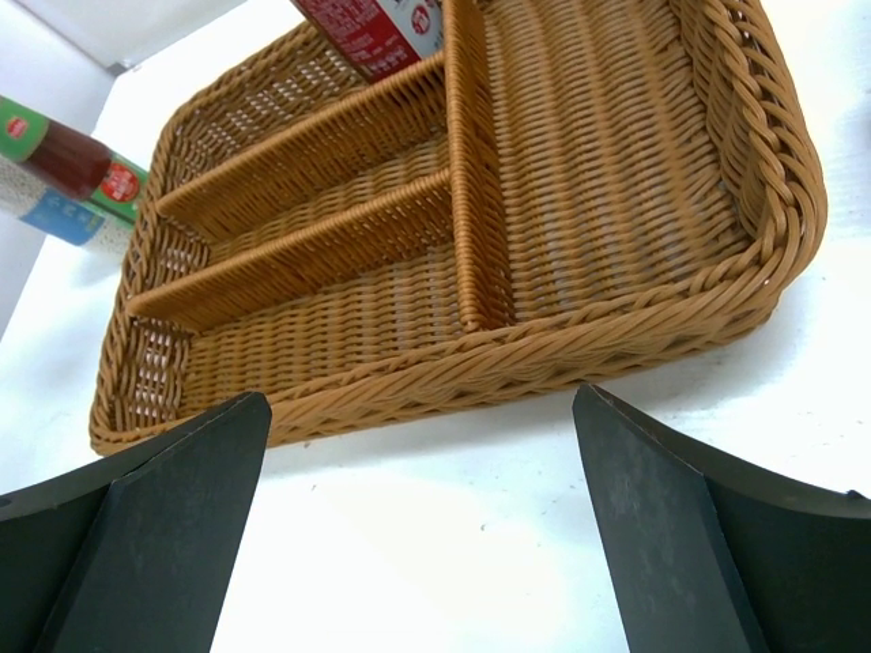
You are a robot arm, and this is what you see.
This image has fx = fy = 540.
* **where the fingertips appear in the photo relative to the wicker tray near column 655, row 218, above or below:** below
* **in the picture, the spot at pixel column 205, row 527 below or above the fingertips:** below
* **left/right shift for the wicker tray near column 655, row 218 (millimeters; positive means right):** +106
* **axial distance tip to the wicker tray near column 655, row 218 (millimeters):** 116
